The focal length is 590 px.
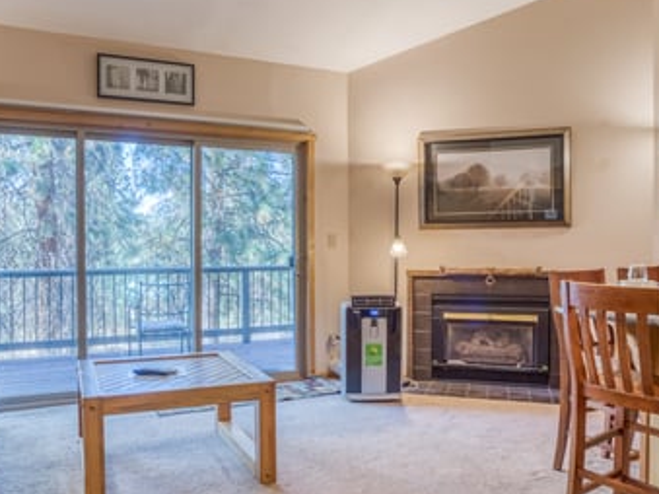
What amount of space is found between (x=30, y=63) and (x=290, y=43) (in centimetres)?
186

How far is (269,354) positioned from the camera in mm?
5068

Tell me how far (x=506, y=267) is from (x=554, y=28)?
1854mm

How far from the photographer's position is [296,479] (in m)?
2.91

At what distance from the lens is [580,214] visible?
450 cm

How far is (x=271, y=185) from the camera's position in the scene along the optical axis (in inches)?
193

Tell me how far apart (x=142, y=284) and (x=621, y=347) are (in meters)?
3.47

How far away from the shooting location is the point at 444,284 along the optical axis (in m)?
4.74

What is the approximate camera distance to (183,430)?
11.8ft

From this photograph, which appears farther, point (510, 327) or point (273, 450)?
point (510, 327)

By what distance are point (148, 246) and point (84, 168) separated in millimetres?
741

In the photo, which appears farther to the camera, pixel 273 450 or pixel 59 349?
pixel 59 349

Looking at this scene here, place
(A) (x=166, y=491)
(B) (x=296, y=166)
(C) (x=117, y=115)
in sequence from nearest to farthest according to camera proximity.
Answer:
(A) (x=166, y=491) < (C) (x=117, y=115) < (B) (x=296, y=166)

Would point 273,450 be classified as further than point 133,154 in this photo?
No

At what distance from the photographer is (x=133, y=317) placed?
15.1 feet

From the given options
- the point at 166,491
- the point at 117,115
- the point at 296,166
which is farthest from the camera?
the point at 296,166

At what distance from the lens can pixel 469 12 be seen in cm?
449

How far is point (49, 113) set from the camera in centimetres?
397

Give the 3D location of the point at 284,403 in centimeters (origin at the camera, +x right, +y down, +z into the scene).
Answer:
(-33, 112, 423)

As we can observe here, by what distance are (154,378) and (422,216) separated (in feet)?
8.74

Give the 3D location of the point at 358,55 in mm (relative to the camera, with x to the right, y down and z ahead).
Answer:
(233, -1584, 4823)

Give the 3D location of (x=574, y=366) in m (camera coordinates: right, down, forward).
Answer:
(0.96, 0.47, 2.35)

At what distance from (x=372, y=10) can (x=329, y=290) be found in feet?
7.45
